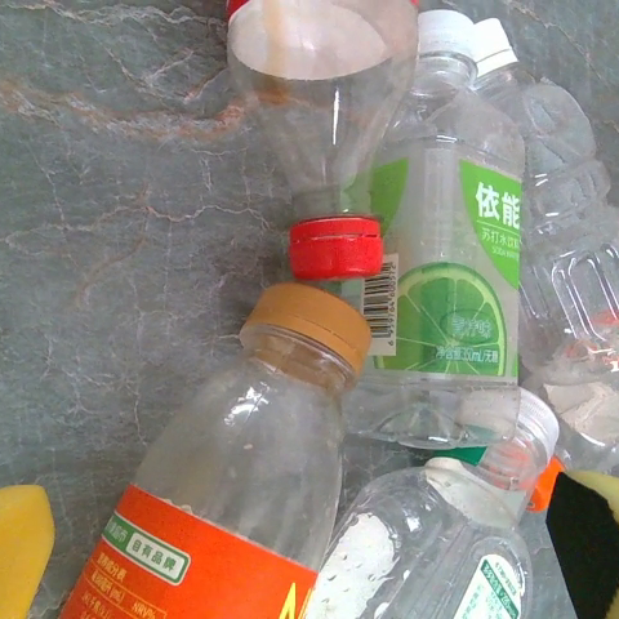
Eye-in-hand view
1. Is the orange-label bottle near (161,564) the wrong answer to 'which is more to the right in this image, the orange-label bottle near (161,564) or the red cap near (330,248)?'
Yes
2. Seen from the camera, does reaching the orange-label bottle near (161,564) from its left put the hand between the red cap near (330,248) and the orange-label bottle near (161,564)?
No
